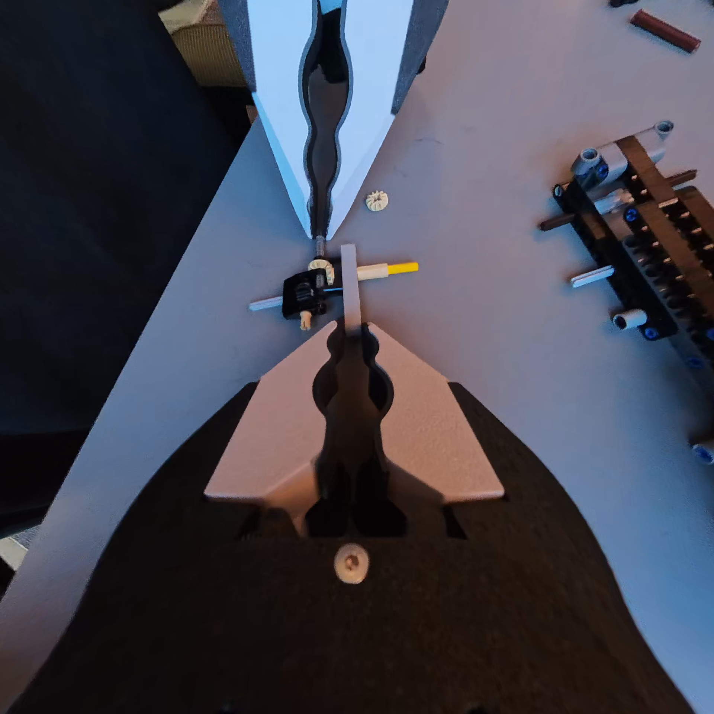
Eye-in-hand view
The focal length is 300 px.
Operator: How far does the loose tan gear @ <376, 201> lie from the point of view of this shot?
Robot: 17.2 cm
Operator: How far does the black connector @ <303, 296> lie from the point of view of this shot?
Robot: 15.5 cm
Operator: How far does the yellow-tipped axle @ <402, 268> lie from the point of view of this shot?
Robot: 15.5 cm
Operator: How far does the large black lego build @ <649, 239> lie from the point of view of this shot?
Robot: 12.3 cm
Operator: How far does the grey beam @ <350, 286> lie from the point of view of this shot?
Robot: 15.5 cm
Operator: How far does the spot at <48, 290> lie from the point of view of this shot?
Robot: 16.9 cm
